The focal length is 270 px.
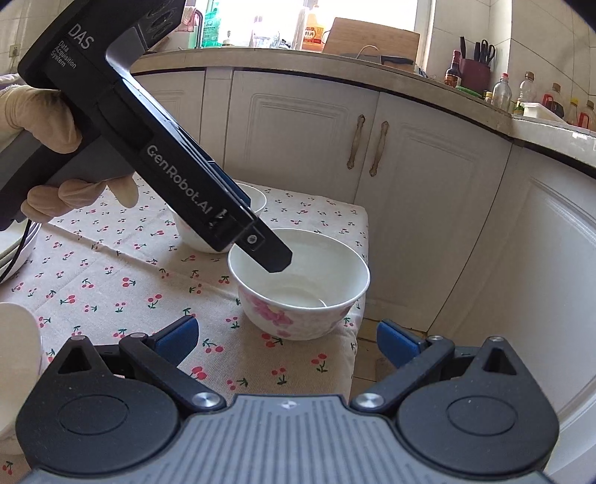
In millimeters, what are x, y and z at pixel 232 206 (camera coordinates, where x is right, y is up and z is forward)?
(-22, 19, 108)

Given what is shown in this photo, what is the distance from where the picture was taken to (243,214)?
112 mm

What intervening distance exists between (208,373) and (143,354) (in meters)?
0.114

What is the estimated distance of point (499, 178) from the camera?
556 mm

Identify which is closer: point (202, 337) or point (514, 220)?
point (202, 337)

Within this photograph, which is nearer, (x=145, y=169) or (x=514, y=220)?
(x=145, y=169)

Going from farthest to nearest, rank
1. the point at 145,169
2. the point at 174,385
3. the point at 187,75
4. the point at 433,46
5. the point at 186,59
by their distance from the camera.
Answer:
the point at 433,46 → the point at 187,75 → the point at 186,59 → the point at 145,169 → the point at 174,385

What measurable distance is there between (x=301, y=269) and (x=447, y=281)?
682 millimetres

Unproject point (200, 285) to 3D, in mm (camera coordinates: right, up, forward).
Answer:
(-81, -28, 249)

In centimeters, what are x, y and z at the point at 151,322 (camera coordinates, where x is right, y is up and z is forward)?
(-11.3, -5.6, 20.5)

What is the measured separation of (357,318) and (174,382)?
0.205 metres

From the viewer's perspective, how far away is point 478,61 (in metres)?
0.680

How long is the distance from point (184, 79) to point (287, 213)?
0.584 meters

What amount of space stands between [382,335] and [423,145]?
628 mm

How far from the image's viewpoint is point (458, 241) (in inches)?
26.60

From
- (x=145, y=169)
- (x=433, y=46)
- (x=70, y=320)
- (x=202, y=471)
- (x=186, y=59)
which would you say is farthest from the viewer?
(x=433, y=46)

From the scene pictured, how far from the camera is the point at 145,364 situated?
0.225 ft

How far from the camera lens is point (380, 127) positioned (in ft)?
1.956

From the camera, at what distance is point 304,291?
0.867ft

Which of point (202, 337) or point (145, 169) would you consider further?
point (202, 337)

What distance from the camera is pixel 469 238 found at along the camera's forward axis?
2.167 ft

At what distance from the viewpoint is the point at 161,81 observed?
658mm

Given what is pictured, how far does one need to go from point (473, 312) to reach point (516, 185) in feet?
1.125
